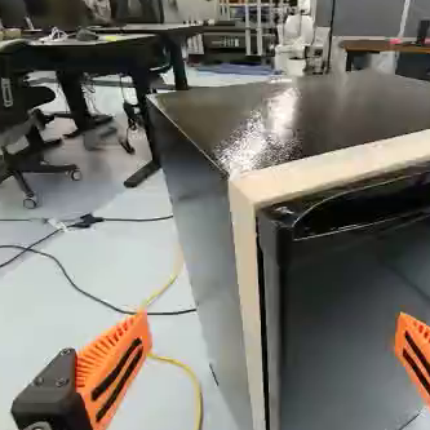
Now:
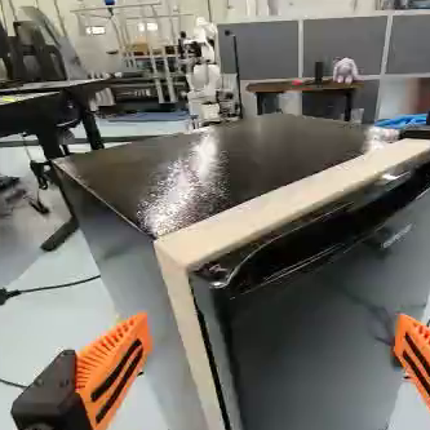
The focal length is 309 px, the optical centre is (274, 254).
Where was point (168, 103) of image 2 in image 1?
[254, 56]
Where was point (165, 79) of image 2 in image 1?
[256, 30]
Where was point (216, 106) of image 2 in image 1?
[302, 62]
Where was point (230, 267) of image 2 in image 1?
[297, 211]
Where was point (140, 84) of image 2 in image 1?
[230, 33]
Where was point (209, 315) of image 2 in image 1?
[269, 254]
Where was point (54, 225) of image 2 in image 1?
[137, 164]
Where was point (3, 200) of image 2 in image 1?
[97, 135]
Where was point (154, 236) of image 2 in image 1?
[229, 174]
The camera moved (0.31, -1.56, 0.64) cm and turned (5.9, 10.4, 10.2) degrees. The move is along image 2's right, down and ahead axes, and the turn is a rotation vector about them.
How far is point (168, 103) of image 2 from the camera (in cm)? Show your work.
Same point in image 1: (254, 56)
Lens distortion: small
Without the rotation = (254, 56) rotated by (-5.9, -10.4, -10.2) degrees = (168, 103)
Disparity in x = 168 - 168 = 0 px, too small to triangulate
Depth by eye ≈ 532.1 cm
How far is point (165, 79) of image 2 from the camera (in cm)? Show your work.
Same point in image 1: (256, 30)
Lens distortion: small
Without the rotation = (256, 30) rotated by (-5.9, -10.4, -10.2) degrees = (166, 79)
Disparity in x = 166 - 165 = 1 px, too small to triangulate
Depth by eye ≈ 517.1 cm
